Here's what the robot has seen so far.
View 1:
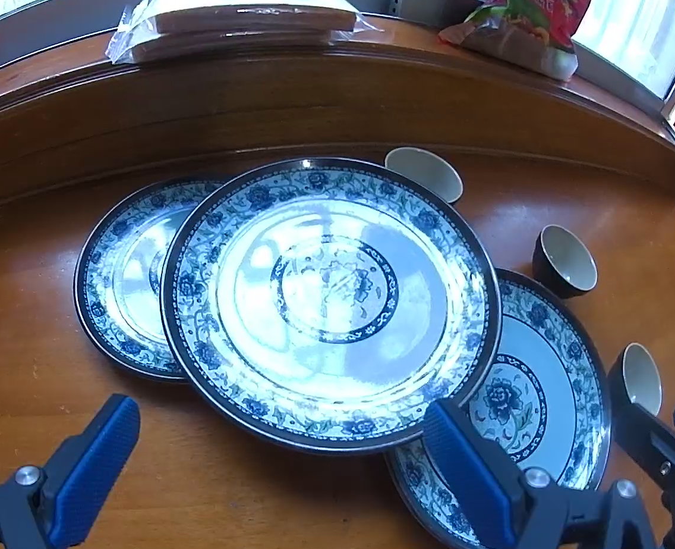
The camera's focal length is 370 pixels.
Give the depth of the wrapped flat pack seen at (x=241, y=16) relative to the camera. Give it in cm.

16.9

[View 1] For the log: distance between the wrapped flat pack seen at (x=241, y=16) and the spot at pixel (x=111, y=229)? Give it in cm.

15.4

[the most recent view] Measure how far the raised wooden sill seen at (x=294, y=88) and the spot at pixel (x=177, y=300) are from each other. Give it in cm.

16.1

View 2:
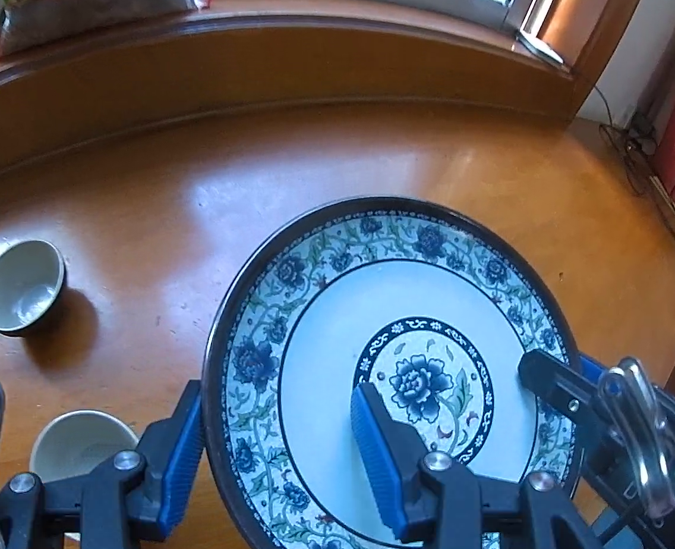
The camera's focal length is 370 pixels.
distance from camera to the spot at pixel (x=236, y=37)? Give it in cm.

22.4

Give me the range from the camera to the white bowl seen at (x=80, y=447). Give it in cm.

11.4

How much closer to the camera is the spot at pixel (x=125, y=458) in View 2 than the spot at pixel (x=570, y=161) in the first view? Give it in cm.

30.7

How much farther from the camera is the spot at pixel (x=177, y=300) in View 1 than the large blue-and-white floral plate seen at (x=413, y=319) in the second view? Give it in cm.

2.2

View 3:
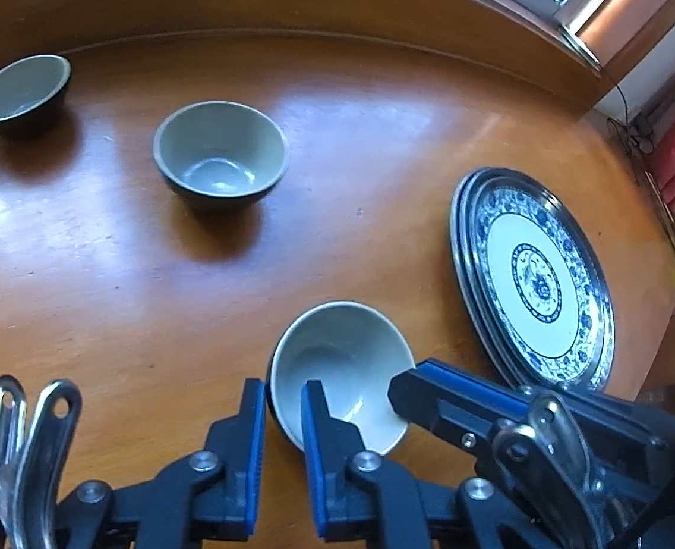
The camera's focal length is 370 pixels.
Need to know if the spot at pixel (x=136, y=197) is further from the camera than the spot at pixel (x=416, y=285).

No

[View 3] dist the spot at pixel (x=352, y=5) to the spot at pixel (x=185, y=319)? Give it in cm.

26.2

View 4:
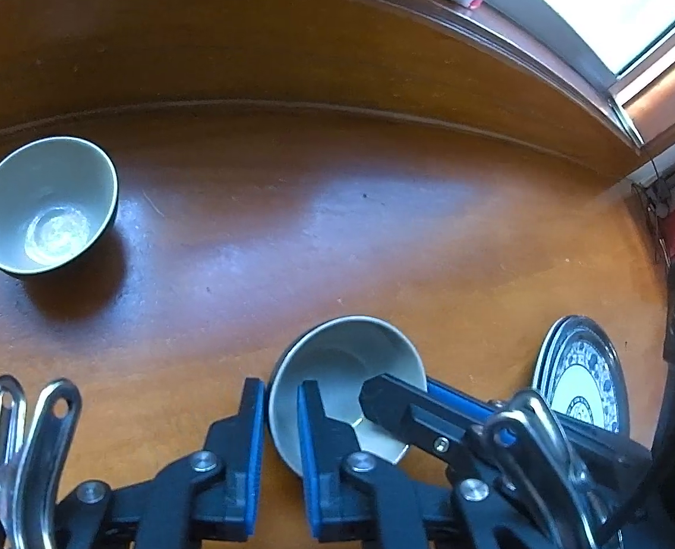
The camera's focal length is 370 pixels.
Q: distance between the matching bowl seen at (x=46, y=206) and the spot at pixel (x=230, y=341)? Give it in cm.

9.1

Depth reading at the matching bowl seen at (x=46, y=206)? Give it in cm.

10.6

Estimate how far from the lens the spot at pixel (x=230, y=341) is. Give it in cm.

13.2

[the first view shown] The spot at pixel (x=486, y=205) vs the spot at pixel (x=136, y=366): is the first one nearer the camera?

No

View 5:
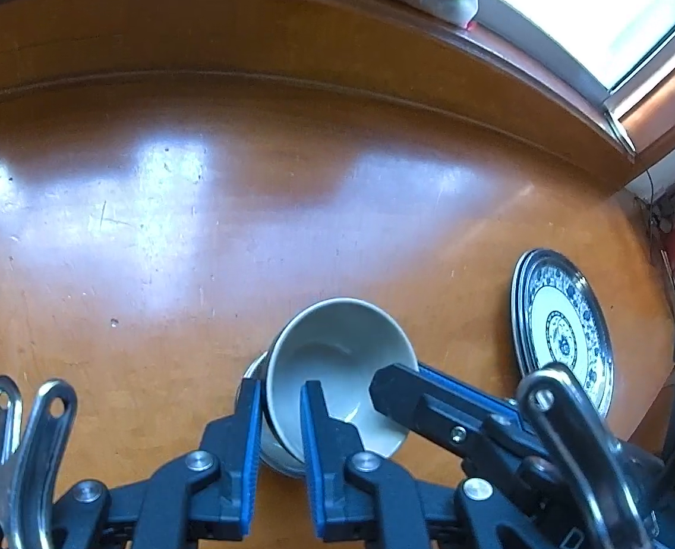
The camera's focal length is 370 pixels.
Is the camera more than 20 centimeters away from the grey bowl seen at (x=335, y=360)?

No

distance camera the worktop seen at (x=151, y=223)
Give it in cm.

16.8

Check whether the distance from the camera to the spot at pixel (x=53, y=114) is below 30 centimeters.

Yes

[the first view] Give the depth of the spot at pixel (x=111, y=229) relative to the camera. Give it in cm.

20.0

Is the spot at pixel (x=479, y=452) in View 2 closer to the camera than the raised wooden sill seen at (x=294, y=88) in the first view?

Yes

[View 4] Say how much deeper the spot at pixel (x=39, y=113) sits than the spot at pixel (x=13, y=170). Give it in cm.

2.3

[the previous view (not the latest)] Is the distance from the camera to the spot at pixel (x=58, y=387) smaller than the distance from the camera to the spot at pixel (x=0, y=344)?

Yes

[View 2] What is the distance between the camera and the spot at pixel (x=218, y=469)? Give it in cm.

8.6

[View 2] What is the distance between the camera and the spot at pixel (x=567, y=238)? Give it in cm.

30.9

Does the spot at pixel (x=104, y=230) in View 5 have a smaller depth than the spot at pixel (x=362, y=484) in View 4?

No

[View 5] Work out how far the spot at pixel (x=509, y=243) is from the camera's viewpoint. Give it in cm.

28.9

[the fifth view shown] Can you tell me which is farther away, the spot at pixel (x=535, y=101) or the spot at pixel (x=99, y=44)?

spot at pixel (x=535, y=101)

